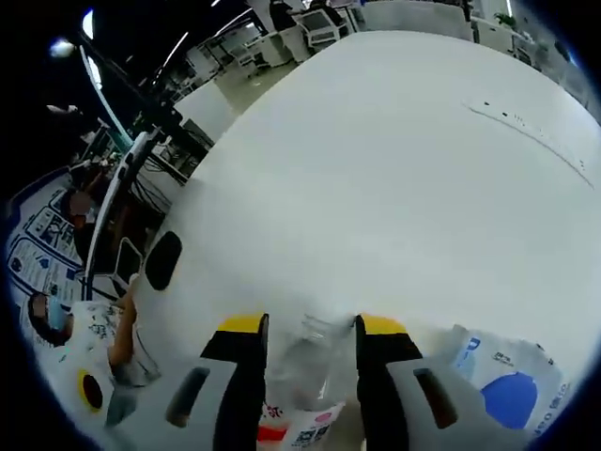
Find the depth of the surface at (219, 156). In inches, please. around 13.3 inches
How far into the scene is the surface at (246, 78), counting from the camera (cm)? around 319.3 centimetres
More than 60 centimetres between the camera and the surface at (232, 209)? no
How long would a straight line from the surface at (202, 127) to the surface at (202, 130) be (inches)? around 1.0 inches
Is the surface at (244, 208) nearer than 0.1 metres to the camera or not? no
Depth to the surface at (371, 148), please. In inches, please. around 7.9 inches
